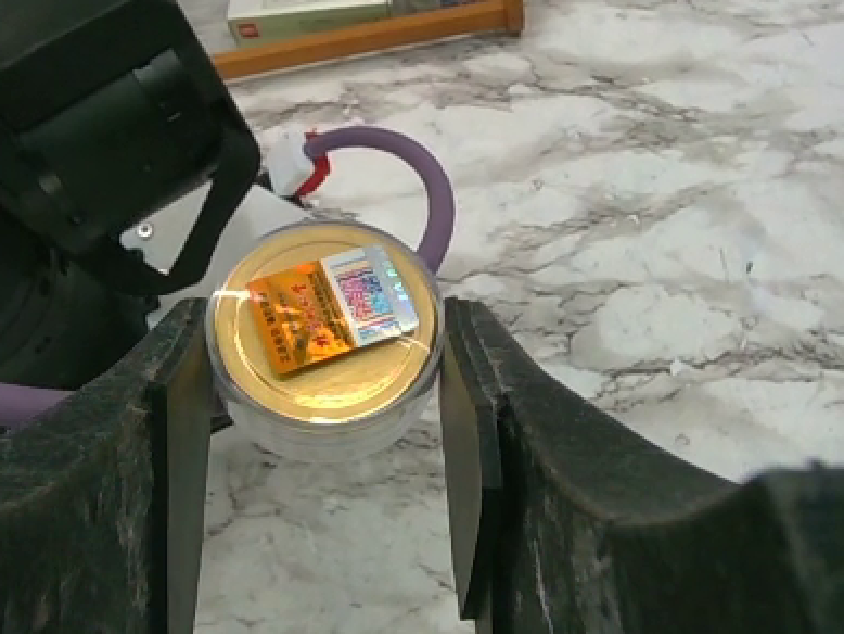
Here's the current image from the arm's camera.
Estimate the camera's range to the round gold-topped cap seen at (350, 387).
Around 13.2 centimeters.
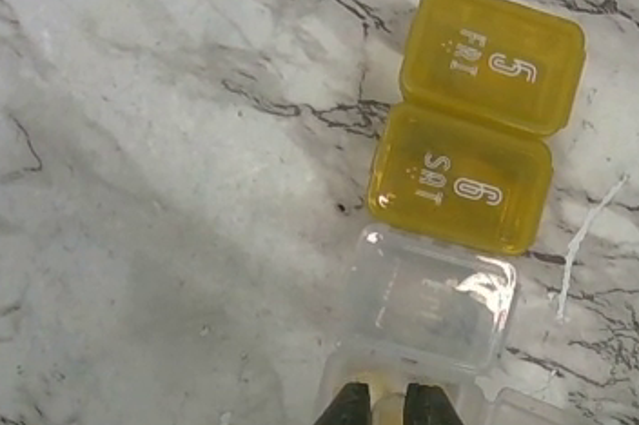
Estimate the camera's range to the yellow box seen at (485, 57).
Around 16.5 centimeters.
